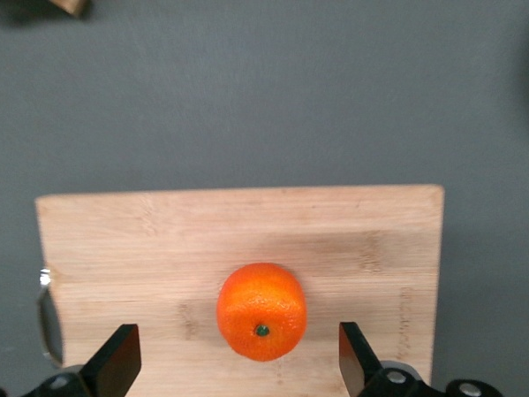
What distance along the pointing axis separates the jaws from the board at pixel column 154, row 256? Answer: ~12.3 centimeters.
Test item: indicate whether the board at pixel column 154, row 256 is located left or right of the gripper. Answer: Left.
